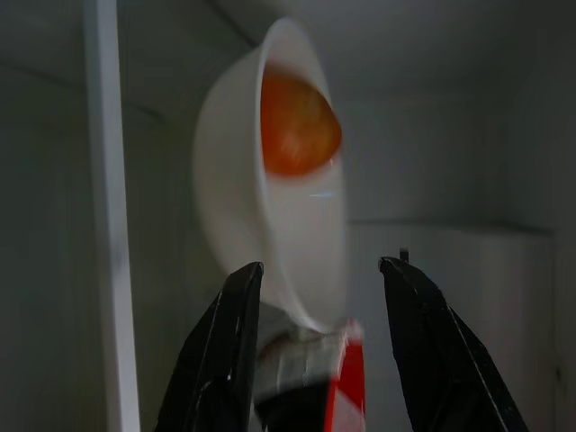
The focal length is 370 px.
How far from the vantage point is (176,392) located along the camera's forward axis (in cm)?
6.4

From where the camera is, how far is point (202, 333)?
2.95 inches

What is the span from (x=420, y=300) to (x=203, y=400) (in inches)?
1.95

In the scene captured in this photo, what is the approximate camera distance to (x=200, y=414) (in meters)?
0.062

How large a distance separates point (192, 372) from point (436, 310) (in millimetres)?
52

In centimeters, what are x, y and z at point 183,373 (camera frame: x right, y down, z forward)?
(-2.0, 3.0, 6.8)

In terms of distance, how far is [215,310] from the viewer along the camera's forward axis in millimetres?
80

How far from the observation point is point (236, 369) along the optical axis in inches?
2.73

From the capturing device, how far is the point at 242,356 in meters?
0.074

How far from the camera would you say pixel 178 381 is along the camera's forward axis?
0.218 feet

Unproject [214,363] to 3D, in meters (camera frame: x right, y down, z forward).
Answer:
(-0.014, 0.028, 0.068)

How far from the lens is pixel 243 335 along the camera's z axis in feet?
0.251

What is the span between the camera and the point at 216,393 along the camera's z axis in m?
0.066

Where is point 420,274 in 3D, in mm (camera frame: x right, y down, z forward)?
(33, 16, 92)
